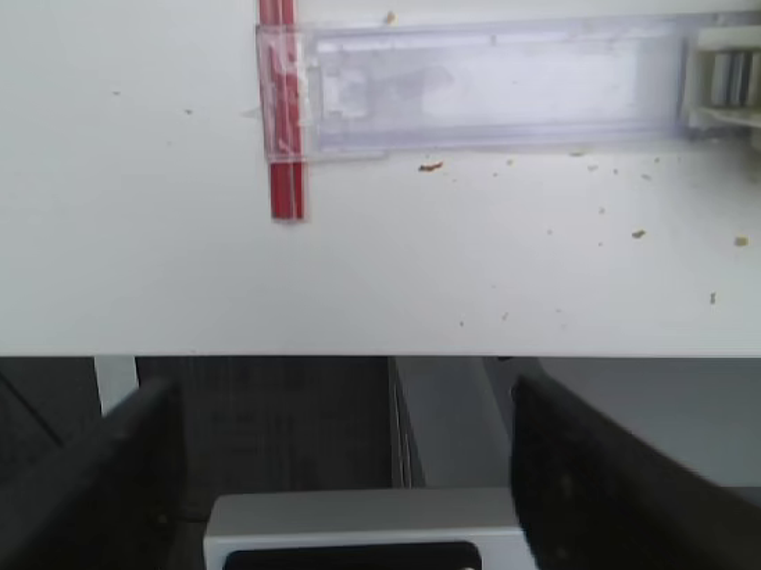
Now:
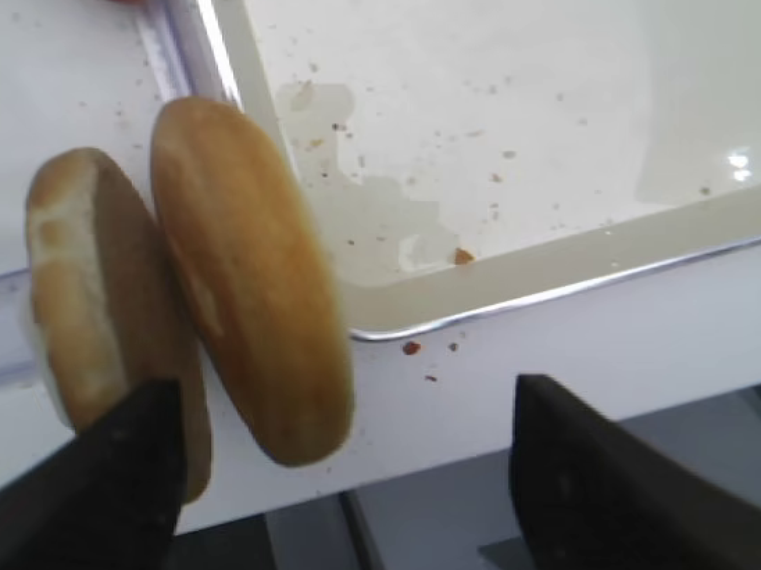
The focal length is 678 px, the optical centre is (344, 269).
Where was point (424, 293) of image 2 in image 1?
out of view
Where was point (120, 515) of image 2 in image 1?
on the gripper
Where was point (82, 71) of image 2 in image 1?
out of view
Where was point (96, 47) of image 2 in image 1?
out of view
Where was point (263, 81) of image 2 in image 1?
out of view
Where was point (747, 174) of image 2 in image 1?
out of view
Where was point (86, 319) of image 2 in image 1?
out of view
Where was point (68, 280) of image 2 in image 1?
out of view
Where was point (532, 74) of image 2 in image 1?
out of view
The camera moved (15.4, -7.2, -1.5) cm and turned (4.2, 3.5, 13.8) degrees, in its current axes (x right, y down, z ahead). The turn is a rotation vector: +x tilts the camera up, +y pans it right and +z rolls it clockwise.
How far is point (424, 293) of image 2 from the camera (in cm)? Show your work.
Match in image 1: out of view, so can't triangulate
Depth ~ 21.6 cm
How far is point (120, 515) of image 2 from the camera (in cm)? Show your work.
Match in image 1: it moves with the camera, so can't triangulate
Depth ~ 9.0 cm
